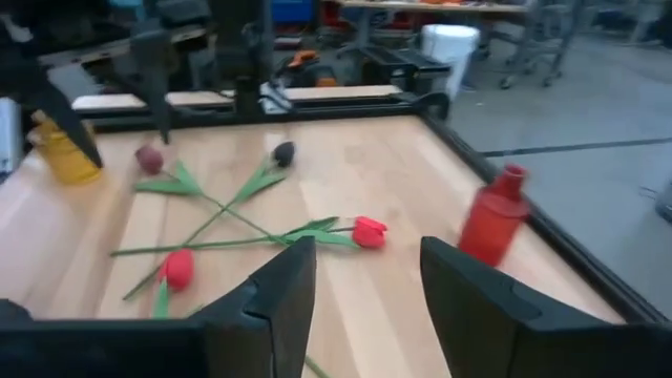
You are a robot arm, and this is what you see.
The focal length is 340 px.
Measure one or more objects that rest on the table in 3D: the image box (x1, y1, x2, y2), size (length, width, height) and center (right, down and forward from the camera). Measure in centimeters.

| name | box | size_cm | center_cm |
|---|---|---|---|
| red tulip | [159, 249, 194, 292] | [4.0, 2.8, 3.1] | [-16.5, 8.9, 36.3] |
| red tulip | [352, 216, 387, 249] | [3.9, 2.7, 2.9] | [4.1, 5.9, 42.7] |

